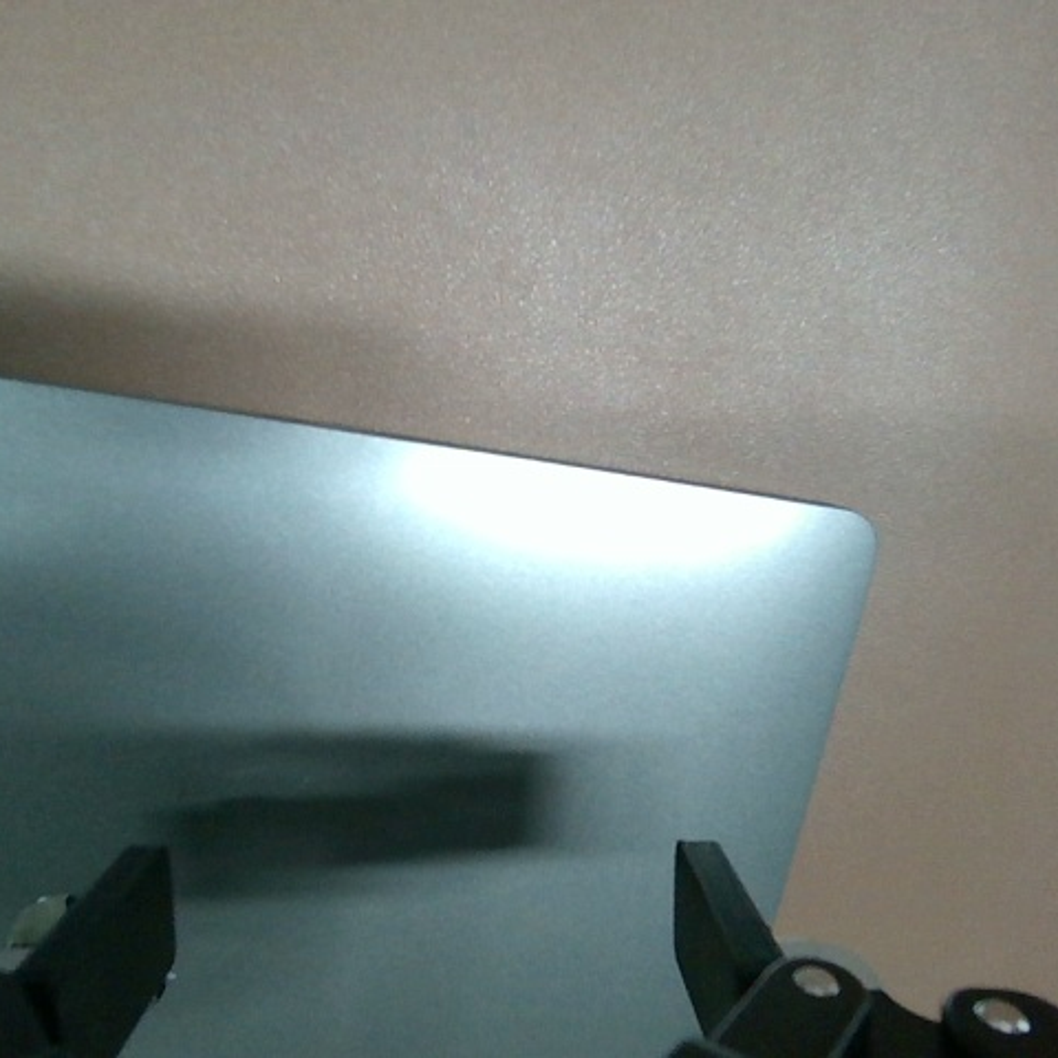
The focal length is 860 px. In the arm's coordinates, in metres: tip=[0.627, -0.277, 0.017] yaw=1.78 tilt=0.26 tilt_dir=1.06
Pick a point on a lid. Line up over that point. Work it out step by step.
Lid: pixel (322, 640)
Going straight down, the gripper lands at: (417, 818)
Offset right in the picture ≈ -0.016 m
Offset up in the picture ≈ 0.041 m
Picture right, in the arm's axes = (cos(yaw), sin(yaw)) = (cos(1.78), sin(1.78)) = (-0.208, 0.978)
Picture up, in the arm's axes = (-sin(yaw), cos(yaw)) = (-0.978, -0.208)
Move = offset right * picture right + offset up * picture up = -0.016 * (-0.208, 0.978) + 0.041 * (-0.978, -0.208) = (-0.037, -0.024) m
Goal = tip + move = (0.627, -0.277) + (-0.037, -0.024) = (0.590, -0.301) m
Distance to move = sqrt((-0.037)^2 + (-0.024)^2) = 0.044 m
Lined up before the move (within 0.02 m)? 0.044 >= 0.02, so no
